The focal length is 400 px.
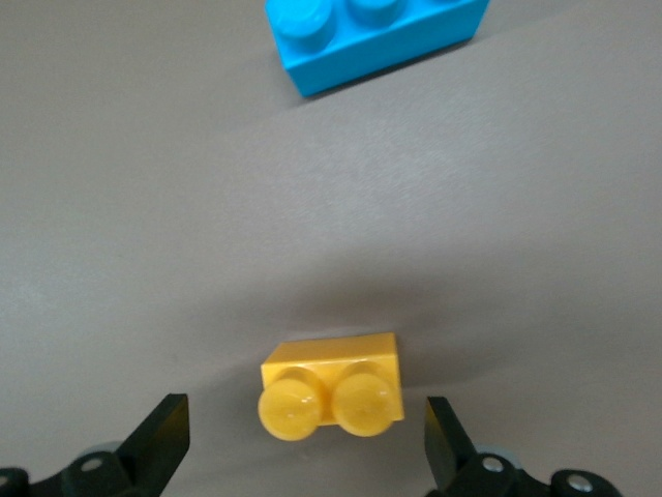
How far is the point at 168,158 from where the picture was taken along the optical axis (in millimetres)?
221

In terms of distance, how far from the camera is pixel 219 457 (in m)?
0.226

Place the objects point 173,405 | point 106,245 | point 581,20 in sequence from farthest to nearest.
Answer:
point 106,245
point 581,20
point 173,405

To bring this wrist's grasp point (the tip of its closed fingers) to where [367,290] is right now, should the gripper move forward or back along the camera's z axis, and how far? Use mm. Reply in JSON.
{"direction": "forward", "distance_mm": 49}

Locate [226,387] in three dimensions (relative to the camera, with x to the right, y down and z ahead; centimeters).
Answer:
(-6.1, 7.5, 22.4)

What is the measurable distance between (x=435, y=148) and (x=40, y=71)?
0.738ft

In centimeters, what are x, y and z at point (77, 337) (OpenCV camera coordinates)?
(-14.9, 4.9, 23.1)

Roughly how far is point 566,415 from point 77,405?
0.273 m

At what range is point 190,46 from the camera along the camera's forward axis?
21.7 centimetres

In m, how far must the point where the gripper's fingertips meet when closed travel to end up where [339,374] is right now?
0.020

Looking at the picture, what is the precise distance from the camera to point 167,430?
130 millimetres

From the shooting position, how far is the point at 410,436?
21.5 cm

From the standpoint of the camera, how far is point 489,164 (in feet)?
0.671

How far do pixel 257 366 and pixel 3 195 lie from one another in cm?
17.8

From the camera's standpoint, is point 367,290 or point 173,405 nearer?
point 173,405

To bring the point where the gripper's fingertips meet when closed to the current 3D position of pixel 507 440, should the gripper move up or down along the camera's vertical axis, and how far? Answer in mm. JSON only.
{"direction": "down", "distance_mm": 36}

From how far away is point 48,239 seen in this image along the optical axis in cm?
23.0

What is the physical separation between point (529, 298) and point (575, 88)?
108mm

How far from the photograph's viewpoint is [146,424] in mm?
125

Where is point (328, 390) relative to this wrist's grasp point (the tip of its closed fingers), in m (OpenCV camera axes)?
(0.008, -0.001, 0.013)

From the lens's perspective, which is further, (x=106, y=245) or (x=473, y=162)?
(x=106, y=245)

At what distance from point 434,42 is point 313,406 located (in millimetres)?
179

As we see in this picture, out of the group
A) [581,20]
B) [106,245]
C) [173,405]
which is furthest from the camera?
[106,245]

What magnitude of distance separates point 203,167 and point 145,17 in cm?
8.9

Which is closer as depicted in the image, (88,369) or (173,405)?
(173,405)

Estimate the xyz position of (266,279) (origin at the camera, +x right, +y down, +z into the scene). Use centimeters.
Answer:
(-3.7, 1.4, 21.9)

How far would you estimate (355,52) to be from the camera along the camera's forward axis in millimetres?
181
